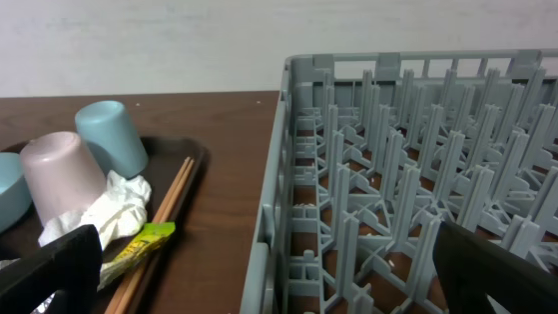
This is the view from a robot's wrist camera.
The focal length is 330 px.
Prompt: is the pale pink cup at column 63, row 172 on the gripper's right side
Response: No.

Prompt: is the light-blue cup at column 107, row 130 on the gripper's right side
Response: No.

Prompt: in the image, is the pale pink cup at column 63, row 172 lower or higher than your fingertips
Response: Higher.

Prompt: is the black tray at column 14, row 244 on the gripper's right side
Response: No.

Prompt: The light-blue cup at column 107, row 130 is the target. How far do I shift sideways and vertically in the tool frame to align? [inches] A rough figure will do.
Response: 7 to the left, then 3 down

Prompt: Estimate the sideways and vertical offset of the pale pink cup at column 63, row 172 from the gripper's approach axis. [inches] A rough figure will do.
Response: 8 to the left, then 4 down

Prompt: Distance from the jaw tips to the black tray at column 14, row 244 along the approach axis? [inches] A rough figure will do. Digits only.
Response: 7

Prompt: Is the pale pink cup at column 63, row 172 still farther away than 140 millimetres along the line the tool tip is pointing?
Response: Yes.

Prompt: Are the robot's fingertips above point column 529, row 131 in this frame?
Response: No.

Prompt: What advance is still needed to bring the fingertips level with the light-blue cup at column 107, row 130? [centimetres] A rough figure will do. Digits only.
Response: 26

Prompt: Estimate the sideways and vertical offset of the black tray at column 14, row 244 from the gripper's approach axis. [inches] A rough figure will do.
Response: 10 to the left, then 6 down

